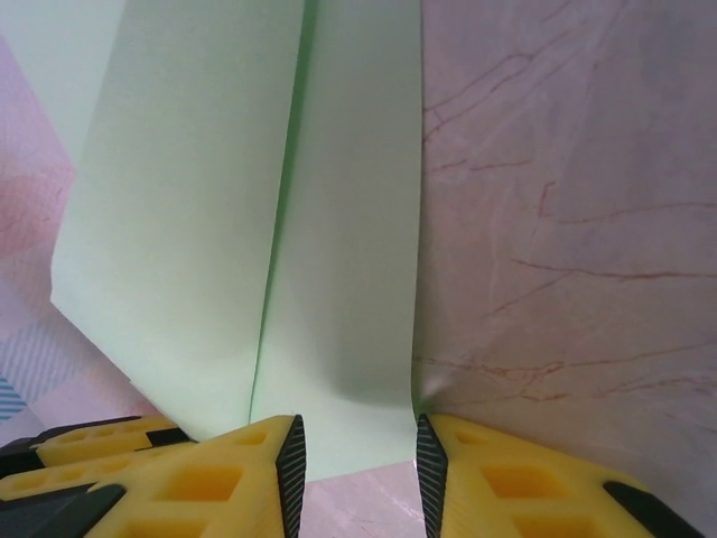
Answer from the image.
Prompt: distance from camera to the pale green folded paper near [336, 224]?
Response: 3.2in, roughly.

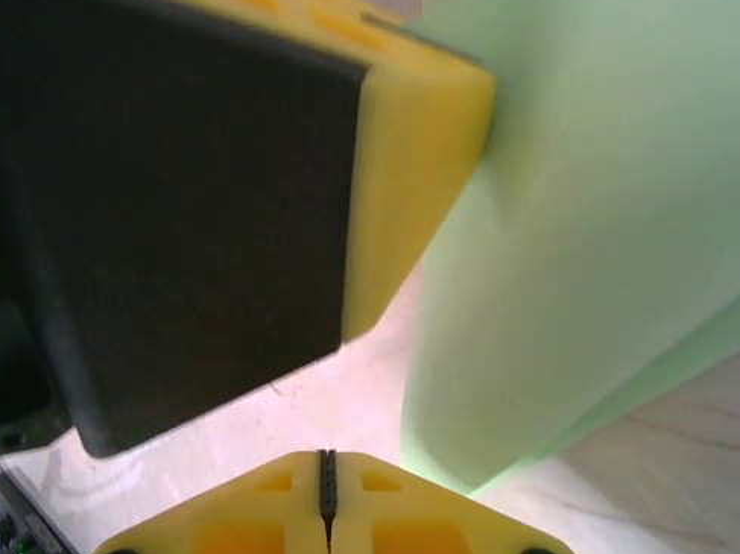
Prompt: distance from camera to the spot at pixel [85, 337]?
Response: 2.3in, roughly.

